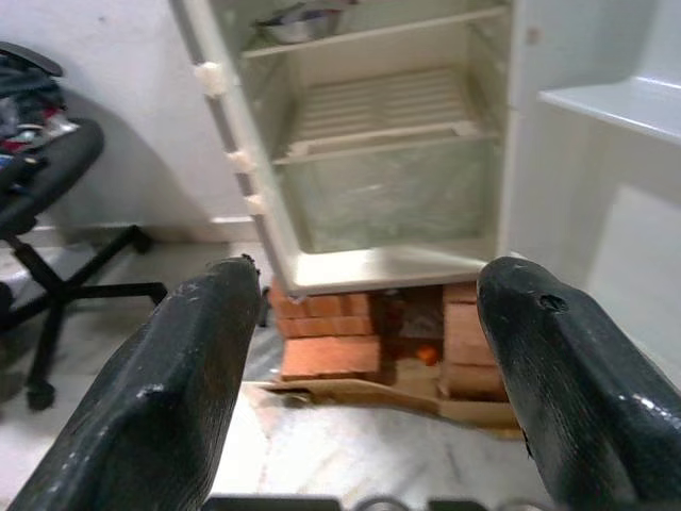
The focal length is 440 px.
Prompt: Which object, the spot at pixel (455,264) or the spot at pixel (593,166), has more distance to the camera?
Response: Looks like the spot at pixel (455,264).

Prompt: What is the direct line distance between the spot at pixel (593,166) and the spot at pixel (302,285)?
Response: Somewhere around 53.6 centimeters.

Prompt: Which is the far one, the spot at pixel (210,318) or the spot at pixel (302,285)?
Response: Probably the spot at pixel (302,285).

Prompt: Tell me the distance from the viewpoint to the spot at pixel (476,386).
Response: Close to 80.4 centimeters.

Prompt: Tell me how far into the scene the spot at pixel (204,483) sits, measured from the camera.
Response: Its depth is about 7.3 centimeters.

